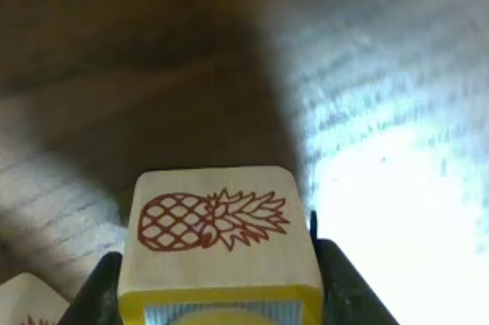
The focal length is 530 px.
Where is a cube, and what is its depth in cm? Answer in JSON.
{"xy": [220, 292], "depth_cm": 7.6}
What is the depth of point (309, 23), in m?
0.088
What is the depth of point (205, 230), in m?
0.086
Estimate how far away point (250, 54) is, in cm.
9.1
